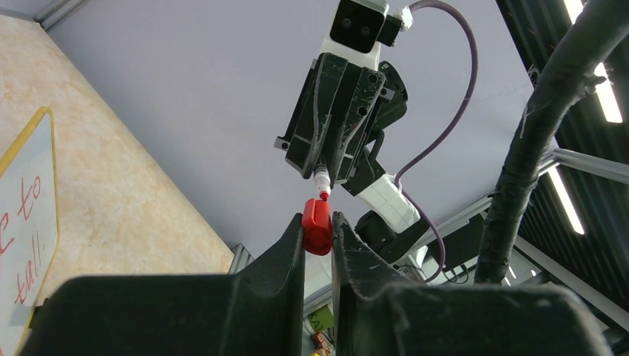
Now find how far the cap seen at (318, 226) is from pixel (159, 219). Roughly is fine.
663 mm
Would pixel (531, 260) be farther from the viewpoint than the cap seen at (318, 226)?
yep
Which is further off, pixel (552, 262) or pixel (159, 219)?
pixel (552, 262)
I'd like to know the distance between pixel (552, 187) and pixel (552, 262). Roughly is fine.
1103 mm
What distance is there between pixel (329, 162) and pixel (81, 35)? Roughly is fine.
865 mm
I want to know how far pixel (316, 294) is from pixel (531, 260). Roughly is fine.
4197 mm
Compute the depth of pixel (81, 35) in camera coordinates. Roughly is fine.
770 mm
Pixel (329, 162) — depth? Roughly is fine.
229 mm
